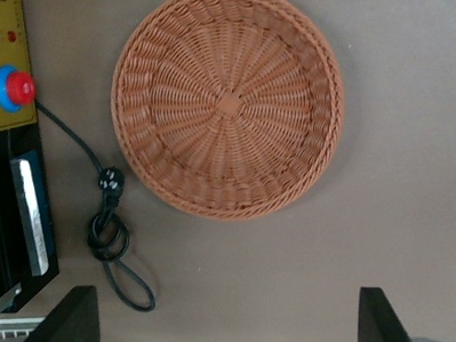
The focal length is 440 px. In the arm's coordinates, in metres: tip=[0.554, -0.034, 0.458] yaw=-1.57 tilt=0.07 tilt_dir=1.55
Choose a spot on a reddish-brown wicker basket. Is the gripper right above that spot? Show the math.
Reddish-brown wicker basket: at (229, 101)
Where the gripper would land: (275, 137)
Error right in the image ≈ -0.061 m
Error up in the image ≈ 0.049 m
Image right, in the arm's axes = (cos(yaw), sin(yaw)) = (cos(-1.57), sin(-1.57)) = (0.001, -1.000)
Image up, in the arm's axes = (-sin(yaw), cos(yaw)) = (1.000, 0.001)
Move = error right * image right + error up * image up = -0.061 * (0.001, -1.000) + 0.049 * (1.000, 0.001) = (0.049, 0.061) m
New position = tip + move = (0.554, -0.034) + (0.049, 0.061) = (0.603, 0.027) m
Distance to move = sqrt(0.049^2 + 0.061^2) = 0.078 m
Lined up (within 0.02 m)? 0.078 >= 0.02, so no
